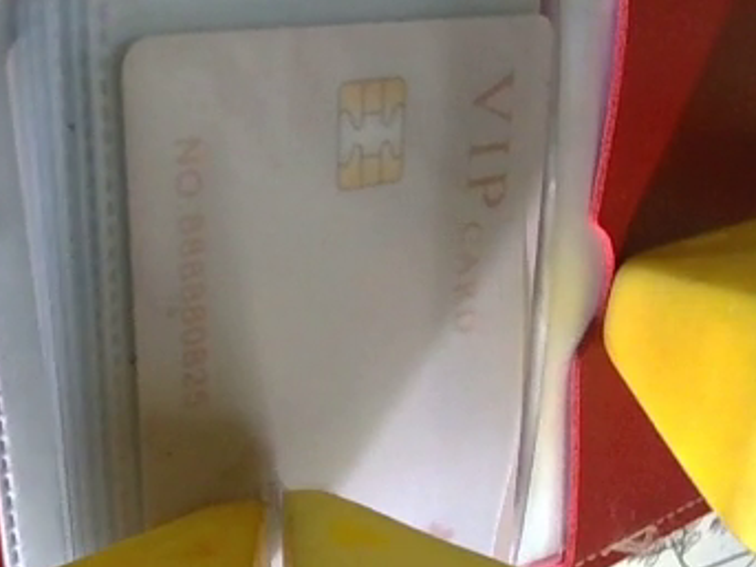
Distance and direction, both horizontal and vertical, from the gripper's aim to the red wallet located at column 730, row 16? Answer: 0.072 metres right, 0.043 metres up
how far ahead of the gripper tips is the red wallet located at column 730, row 16 along its axis Answer: 0.064 metres
